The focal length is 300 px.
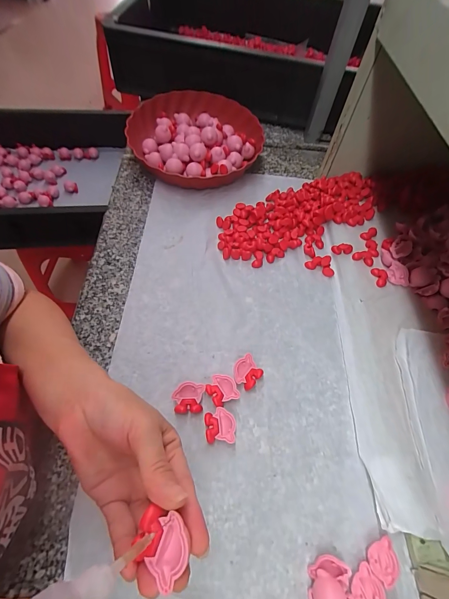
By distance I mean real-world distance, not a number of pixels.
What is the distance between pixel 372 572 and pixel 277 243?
397 millimetres

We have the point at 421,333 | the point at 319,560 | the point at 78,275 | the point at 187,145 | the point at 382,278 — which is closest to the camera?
the point at 319,560

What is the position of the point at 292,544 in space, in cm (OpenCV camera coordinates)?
(6.7, 23.8, 29.1)

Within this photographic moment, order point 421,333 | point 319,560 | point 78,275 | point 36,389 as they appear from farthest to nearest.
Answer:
point 78,275
point 421,333
point 319,560
point 36,389

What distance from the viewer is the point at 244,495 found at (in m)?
0.310

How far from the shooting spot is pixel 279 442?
337mm

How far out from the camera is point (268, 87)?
65.5 centimetres

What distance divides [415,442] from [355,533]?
114 mm

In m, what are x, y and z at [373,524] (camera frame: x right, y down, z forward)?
(0.151, 0.228, 0.302)

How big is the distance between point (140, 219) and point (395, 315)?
0.414 meters

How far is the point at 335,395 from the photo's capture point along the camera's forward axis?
0.370 metres

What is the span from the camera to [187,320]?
1.323 ft

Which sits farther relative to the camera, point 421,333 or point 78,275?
point 78,275

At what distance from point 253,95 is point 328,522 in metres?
0.812

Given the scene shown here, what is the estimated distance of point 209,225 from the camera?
490 mm

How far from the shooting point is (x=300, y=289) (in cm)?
44.8

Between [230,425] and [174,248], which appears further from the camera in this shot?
[174,248]

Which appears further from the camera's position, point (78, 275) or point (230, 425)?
point (78, 275)

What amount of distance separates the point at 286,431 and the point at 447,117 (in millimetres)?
350

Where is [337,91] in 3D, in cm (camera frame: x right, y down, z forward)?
(21.2, -38.9, 55.9)

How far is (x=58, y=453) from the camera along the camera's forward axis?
0.316 m

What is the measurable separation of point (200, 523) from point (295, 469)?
0.568ft

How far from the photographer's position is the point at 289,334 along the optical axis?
406 mm
